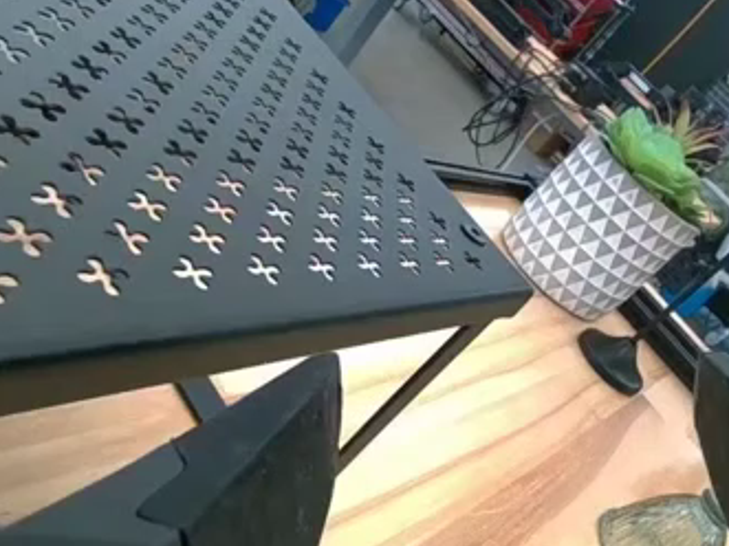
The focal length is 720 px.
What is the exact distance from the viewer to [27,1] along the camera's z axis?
0.501 ft

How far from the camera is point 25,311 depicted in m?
0.096

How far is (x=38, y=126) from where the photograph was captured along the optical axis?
0.125m

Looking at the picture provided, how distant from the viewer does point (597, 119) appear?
2.113 m

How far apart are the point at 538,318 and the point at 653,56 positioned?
4.620 meters

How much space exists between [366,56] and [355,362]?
3.650 meters

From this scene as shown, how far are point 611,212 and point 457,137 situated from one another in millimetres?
3277

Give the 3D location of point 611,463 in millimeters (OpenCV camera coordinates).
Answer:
(167, 129, 464)

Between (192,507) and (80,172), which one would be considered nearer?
(192,507)

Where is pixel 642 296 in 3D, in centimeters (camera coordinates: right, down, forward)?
(30.3, 2.5, 74.6)

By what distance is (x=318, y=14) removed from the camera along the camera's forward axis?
11.330 feet

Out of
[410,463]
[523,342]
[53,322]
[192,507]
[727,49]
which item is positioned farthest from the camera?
[727,49]

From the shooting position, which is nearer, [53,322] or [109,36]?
[53,322]

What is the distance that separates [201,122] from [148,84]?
13mm

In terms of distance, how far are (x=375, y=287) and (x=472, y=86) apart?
4.378 m

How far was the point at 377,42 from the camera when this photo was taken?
411.2cm

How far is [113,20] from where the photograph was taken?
17.0 centimetres

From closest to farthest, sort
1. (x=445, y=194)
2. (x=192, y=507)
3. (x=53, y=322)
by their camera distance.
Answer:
(x=192, y=507)
(x=53, y=322)
(x=445, y=194)

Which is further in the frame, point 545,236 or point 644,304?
point 644,304

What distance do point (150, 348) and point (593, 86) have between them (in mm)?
2304

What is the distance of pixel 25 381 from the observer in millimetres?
95

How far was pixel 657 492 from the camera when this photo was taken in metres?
0.475

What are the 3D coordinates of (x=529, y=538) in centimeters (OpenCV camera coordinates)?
(8.5, 13.5, 35.5)
